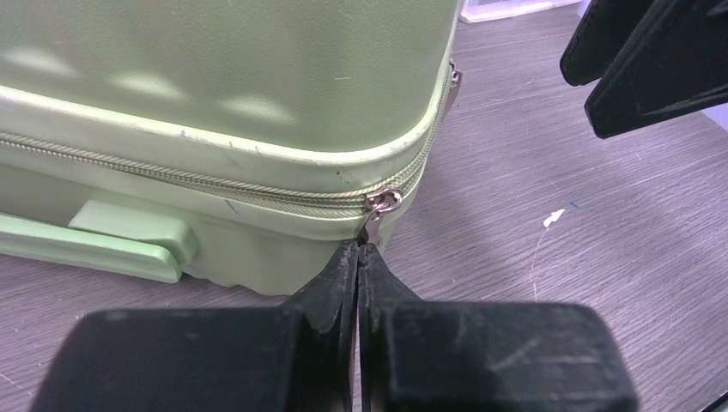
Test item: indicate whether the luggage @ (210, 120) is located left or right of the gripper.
Left.
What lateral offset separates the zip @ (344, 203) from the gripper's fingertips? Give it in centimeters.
Left: 0.4 cm.
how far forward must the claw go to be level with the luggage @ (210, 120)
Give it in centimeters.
1.1 cm.
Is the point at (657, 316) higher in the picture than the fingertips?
No.
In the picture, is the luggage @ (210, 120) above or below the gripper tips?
Above.
